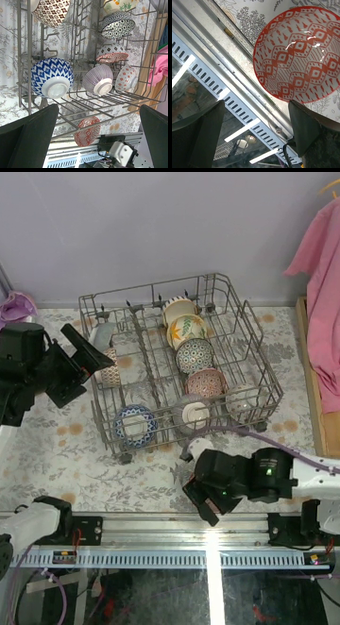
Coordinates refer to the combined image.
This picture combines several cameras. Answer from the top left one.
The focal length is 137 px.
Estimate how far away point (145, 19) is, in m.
0.695
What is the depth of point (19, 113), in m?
0.387
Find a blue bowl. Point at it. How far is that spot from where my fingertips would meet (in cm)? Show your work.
Where the fingertips would meet: at (98, 102), depth ≈ 14.9 cm
Blue bowl: at (51, 77), depth ≈ 30.7 cm
Ahead = object depth − fingertip depth = 30.7 − 14.9 = 15.8 cm
Right of the fingertips ≈ -10.9 cm
Down from the fingertips ≈ -3.9 cm
Straight-line distance = √(ahead² + right² + down²) = √(15.8² + (-10.9)² + (-3.9)²) = 19.6 cm
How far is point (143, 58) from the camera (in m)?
0.745
